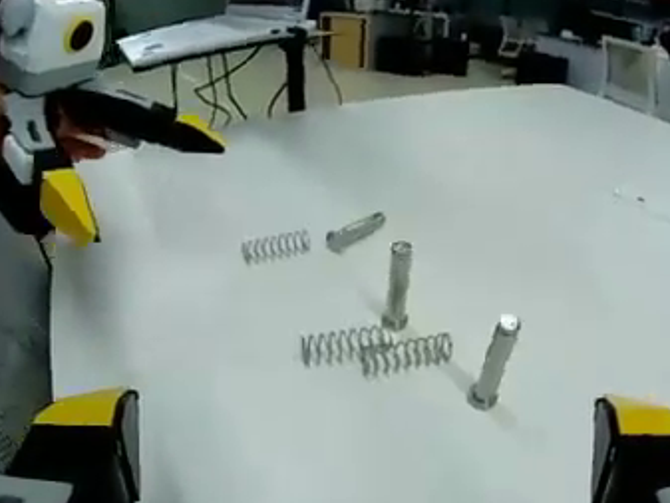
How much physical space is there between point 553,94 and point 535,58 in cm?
369.7

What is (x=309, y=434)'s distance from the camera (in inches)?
7.76

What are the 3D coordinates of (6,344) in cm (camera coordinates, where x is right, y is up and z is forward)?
(-22.3, -6.8, 21.7)

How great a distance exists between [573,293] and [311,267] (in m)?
0.200

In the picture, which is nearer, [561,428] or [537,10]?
[561,428]

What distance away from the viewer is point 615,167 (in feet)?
1.618

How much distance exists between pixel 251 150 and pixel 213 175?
0.082 metres

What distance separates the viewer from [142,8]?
4215mm

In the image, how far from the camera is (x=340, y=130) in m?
0.585

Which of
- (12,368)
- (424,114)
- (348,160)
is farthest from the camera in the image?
(424,114)

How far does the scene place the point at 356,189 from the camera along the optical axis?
0.423m

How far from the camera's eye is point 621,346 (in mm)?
229

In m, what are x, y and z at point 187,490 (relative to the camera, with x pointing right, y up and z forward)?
(-0.070, -0.113, 0.167)

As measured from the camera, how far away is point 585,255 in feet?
1.048

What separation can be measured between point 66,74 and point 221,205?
209mm

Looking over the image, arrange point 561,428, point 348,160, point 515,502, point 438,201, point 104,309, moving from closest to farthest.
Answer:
point 515,502 → point 561,428 → point 104,309 → point 438,201 → point 348,160

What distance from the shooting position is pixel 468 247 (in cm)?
33.3

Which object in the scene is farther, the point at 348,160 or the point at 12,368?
the point at 348,160

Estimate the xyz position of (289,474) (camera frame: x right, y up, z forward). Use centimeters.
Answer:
(-2.2, -10.5, 17.8)

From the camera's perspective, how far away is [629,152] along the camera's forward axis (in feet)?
1.818

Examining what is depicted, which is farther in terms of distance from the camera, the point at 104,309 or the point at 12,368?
the point at 104,309

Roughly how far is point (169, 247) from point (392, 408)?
0.741 feet

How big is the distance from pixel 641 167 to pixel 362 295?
0.506 metres
